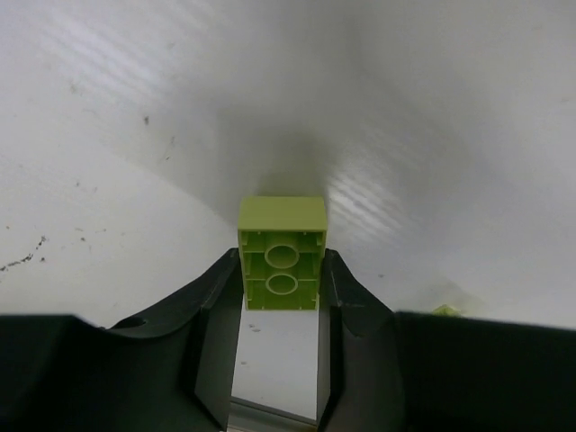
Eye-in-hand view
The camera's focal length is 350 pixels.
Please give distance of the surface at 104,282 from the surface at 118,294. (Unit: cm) 1.1 cm.
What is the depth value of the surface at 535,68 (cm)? 11.7 cm.
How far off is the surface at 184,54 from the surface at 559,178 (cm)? 15.3 cm.
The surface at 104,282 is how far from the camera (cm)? 18.2 cm.
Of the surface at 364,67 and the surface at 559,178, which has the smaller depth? The surface at 364,67.
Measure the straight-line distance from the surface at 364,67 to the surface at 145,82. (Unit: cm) 7.4 cm.
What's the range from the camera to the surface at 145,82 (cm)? 11.9 cm.
